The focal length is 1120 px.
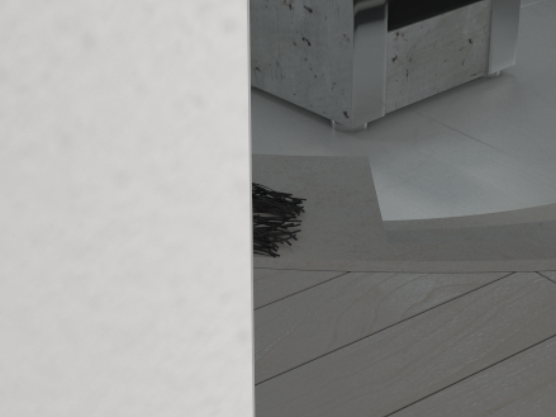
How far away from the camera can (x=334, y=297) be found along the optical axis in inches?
61.8

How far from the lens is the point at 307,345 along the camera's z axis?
1.47 meters

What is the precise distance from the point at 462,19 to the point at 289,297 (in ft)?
8.01

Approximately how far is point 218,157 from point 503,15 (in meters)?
3.77

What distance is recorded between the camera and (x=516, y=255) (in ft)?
6.60

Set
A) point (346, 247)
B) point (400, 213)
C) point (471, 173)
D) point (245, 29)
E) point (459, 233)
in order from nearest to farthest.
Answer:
point (245, 29)
point (346, 247)
point (459, 233)
point (400, 213)
point (471, 173)

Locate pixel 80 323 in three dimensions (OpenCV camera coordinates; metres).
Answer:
(-0.06, 0.03, 0.31)

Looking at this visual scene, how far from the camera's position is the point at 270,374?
142cm

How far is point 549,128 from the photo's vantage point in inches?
146

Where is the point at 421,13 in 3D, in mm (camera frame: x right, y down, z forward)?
(461, -632, 3674)

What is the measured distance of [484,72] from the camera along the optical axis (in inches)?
158

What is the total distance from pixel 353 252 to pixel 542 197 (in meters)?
1.43

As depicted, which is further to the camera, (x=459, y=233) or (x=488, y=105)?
(x=488, y=105)

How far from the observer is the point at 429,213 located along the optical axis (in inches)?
126

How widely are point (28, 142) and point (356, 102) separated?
3.34 m

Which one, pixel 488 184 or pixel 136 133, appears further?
pixel 488 184

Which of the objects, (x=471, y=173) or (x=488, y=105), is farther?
(x=488, y=105)

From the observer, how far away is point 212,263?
34cm

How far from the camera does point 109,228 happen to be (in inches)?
12.1

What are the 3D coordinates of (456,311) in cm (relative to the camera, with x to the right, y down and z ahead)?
(23, 13, 155)

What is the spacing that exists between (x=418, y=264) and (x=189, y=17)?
1.38 m

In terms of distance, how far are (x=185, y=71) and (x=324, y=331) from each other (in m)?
1.22

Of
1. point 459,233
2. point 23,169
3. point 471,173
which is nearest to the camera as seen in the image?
point 23,169
